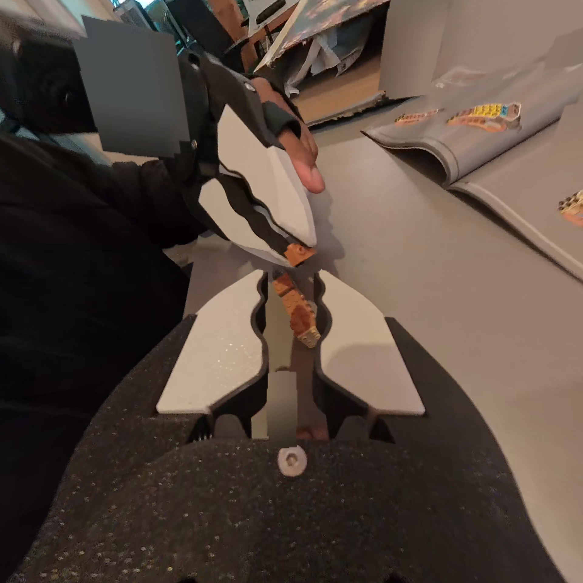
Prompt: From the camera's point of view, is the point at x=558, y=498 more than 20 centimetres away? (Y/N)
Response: N

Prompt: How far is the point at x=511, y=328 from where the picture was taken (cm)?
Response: 15.6 centimetres

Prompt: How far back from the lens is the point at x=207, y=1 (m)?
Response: 1.959 metres

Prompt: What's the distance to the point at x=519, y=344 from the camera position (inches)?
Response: 5.9 inches

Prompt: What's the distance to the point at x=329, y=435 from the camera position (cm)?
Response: 17.2 centimetres

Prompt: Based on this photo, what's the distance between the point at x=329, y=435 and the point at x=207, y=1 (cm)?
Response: 309.3 centimetres

